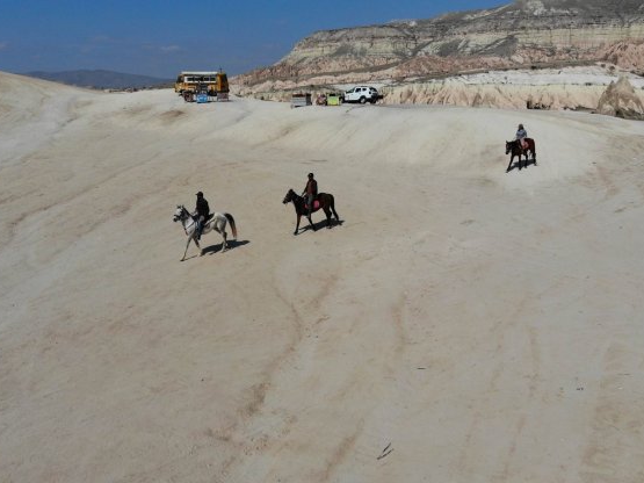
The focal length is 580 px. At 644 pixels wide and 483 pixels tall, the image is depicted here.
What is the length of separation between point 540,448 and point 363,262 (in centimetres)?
826

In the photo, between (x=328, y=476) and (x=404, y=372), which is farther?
(x=404, y=372)

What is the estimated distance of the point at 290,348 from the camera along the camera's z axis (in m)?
11.6

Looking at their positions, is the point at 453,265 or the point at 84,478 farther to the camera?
the point at 453,265

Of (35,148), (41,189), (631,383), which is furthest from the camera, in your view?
(35,148)

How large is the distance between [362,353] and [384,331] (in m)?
1.00

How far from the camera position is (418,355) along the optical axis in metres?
10.9

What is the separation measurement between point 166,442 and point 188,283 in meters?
7.03

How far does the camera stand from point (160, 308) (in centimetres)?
1402

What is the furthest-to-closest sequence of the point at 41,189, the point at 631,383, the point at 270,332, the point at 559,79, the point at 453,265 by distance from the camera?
the point at 559,79 → the point at 41,189 → the point at 453,265 → the point at 270,332 → the point at 631,383

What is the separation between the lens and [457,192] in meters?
23.4

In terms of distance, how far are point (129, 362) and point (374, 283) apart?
608 centimetres

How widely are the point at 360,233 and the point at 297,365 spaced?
8.19 meters

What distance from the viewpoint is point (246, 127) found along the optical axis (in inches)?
1549

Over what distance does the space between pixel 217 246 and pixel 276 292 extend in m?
4.81

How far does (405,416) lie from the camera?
9123mm

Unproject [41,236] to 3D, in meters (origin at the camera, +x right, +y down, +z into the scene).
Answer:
(-10.61, -0.20, 21.33)

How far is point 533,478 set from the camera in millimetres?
7628

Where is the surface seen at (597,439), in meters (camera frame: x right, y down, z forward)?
(3.74, 2.70, 8.21)

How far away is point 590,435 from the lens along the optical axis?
8298mm

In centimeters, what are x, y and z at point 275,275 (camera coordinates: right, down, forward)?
(-127, 93, 1577)

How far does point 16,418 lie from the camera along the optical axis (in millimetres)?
9715

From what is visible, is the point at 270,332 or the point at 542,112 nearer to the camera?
the point at 270,332
